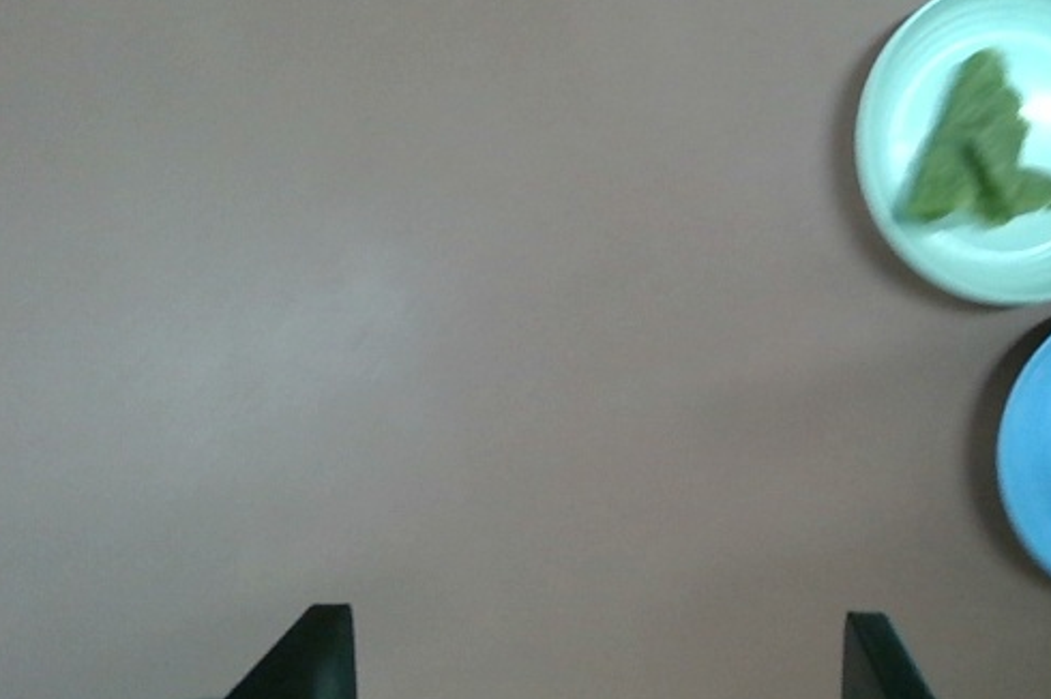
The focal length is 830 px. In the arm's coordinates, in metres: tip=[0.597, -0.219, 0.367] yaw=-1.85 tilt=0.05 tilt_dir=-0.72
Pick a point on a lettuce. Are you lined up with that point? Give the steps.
Lettuce: pixel (983, 153)
Spot straight below the gripper: (625, 412)
Offset right in the image ≈ 0.219 m
Offset up in the image ≈ 0.154 m
Image right, in the arm's axes = (cos(yaw), sin(yaw)) = (cos(-1.85), sin(-1.85)) = (-0.276, -0.961)
Image up, in the arm's axes = (-sin(yaw), cos(yaw)) = (0.961, -0.276)
Move = offset right × image right + offset up × image up = 0.219 × (-0.276, -0.961) + 0.154 × (0.961, -0.276) = (0.088, -0.253) m
Target = tip + move = (0.597, -0.219) + (0.088, -0.253) = (0.685, -0.472) m
Distance to move = √(0.088² + (-0.253)²) = 0.268 m
Lined up (within 0.02 m)? 0.268 ≥ 0.02, so no
